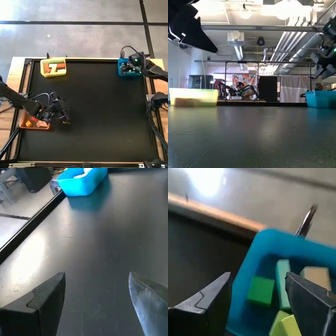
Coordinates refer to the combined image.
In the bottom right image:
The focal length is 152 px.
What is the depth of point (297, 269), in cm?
23.1
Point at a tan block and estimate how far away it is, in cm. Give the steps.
Location: (315, 277)
Endpoints: (304, 268), (329, 280)
Size in pixels = √((329 - 304)² + (280 - 268)²) = 28 px
Real size ≈ 3.4 cm
Distance from the camera = focal length × real size / size in pixels = 152 × 3.4 / 28 = 18.5 cm
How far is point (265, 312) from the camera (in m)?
0.20
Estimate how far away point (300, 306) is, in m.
0.08
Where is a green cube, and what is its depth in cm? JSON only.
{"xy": [261, 291], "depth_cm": 19.4}
